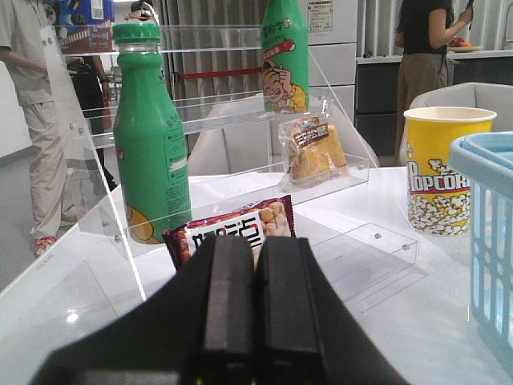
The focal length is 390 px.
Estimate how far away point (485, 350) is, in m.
0.364
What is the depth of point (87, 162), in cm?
39.9
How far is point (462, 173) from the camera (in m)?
0.329
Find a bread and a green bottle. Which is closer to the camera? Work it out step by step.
Bread: at (313, 149), depth: about 50.3 cm
Green bottle: at (151, 136), depth: about 35.5 cm
Depths: 35.5 < 50.3
Answer: green bottle
